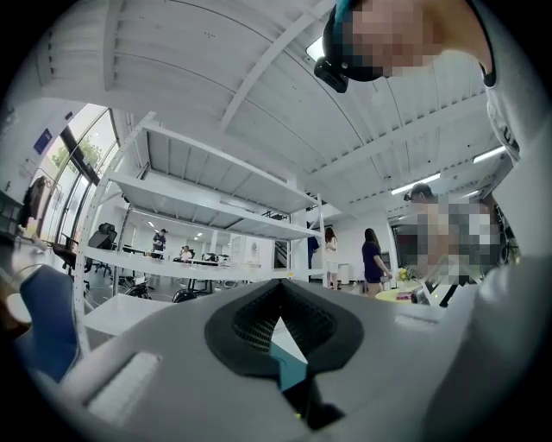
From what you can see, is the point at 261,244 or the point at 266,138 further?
the point at 261,244

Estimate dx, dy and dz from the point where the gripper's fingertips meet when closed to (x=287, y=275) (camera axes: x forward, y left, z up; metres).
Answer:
(0.857, -0.072, -0.389)

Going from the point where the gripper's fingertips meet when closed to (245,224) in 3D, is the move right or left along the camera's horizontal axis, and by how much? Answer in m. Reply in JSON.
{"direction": "left", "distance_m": 0.284}

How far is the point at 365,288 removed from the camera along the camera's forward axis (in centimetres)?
333.2

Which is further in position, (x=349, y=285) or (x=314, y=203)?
(x=349, y=285)

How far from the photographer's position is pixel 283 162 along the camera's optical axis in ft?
6.766

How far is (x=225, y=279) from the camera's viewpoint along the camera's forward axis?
691 millimetres

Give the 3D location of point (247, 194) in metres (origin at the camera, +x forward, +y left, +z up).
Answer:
(1.409, 0.325, 0.271)

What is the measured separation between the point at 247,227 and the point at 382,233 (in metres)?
4.622

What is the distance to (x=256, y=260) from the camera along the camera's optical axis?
3786 millimetres

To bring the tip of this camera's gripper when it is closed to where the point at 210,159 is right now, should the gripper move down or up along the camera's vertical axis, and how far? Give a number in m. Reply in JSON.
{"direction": "up", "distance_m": 0.518}

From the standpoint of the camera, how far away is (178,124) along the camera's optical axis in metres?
1.158

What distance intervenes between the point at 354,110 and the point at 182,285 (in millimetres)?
4521

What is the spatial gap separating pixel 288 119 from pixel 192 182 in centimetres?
140.5

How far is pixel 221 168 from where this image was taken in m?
1.008

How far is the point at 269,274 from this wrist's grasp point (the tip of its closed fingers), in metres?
0.846

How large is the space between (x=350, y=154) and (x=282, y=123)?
1229mm

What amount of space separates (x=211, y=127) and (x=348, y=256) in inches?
199.58

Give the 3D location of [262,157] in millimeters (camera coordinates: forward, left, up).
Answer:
(1829, 220, 918)

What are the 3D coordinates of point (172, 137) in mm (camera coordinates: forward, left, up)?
(613, 670, 519)

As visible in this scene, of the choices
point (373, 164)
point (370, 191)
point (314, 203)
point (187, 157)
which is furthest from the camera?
point (370, 191)

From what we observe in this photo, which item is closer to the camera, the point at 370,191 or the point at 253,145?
the point at 253,145

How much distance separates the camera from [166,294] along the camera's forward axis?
168.7cm

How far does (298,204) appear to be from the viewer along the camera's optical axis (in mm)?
1575

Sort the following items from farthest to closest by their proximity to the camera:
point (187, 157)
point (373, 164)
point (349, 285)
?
point (349, 285), point (373, 164), point (187, 157)

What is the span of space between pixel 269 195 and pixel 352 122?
1.533 meters

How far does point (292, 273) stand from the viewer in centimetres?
100.8
